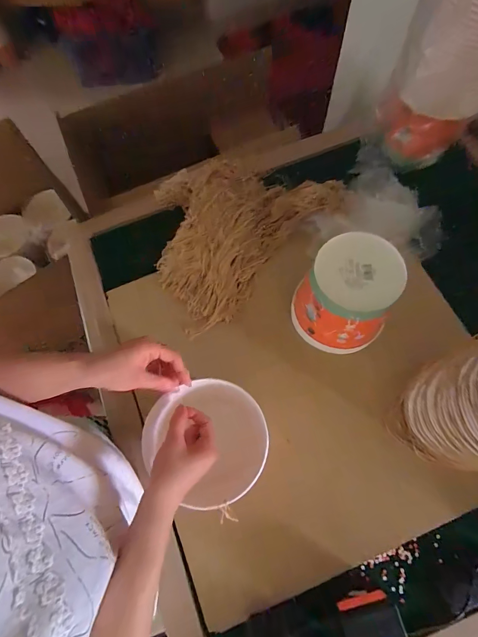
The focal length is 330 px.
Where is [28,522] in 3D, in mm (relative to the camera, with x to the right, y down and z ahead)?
(-172, 166, 260)

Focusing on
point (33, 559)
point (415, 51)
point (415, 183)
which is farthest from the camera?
point (415, 183)

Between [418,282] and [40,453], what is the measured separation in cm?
59.6

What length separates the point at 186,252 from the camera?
0.629 meters

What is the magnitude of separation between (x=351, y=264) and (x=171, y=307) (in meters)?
0.332

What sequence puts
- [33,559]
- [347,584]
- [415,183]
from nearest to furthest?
1. [33,559]
2. [347,584]
3. [415,183]

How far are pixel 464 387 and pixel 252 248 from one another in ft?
1.332

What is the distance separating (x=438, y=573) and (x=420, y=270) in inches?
18.57

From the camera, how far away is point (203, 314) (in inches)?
24.44

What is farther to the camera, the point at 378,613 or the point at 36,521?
the point at 378,613

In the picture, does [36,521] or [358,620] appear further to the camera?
[358,620]

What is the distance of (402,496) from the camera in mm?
502

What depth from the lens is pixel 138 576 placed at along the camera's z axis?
32.0cm

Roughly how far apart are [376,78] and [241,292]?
871 millimetres

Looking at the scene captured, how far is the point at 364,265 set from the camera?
1.588 feet

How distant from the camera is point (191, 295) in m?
0.625

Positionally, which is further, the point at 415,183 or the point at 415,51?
the point at 415,183

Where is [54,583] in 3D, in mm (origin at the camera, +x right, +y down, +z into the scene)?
(-143, 205, 247)

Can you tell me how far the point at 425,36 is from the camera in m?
0.517

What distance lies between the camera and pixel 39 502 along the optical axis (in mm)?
277

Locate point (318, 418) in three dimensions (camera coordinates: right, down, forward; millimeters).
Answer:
(135, 170, 553)

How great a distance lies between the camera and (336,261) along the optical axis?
0.487m

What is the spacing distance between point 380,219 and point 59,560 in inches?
25.18
